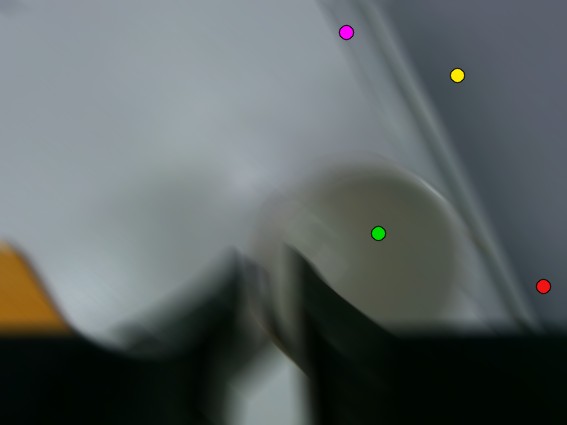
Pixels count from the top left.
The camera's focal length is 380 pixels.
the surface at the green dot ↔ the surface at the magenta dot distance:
0.17m.
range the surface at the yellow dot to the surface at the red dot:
0.18m.
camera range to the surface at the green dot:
0.17m.
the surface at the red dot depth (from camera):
0.30m.
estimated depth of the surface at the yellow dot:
0.27m.
